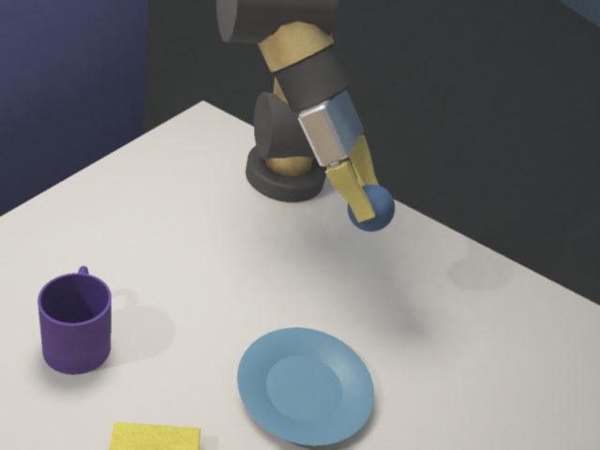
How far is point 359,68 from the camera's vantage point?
3.01 meters

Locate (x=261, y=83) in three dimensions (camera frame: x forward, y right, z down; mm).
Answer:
(2743, -160, -579)

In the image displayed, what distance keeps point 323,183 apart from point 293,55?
399 mm

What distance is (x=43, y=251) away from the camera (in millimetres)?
886

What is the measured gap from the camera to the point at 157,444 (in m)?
0.69

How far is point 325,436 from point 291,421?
0.04m

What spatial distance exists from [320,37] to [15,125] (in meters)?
0.59

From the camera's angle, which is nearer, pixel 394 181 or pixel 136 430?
pixel 136 430

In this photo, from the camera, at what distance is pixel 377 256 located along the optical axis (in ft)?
3.30

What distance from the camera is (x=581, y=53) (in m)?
3.65

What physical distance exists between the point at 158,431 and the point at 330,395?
0.21 meters

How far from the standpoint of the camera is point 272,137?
982 millimetres

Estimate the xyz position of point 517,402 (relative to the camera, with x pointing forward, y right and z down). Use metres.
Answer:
(0.848, 0.275, 0.225)

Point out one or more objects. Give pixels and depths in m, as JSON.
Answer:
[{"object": "mug", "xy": [75, 307], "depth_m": 0.789}, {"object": "plate", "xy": [306, 386], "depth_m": 0.800}]

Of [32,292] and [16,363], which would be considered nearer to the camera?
[16,363]

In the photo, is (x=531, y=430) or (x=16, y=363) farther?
(x=531, y=430)

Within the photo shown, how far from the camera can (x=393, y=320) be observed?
3.000ft

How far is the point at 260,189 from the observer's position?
1057mm
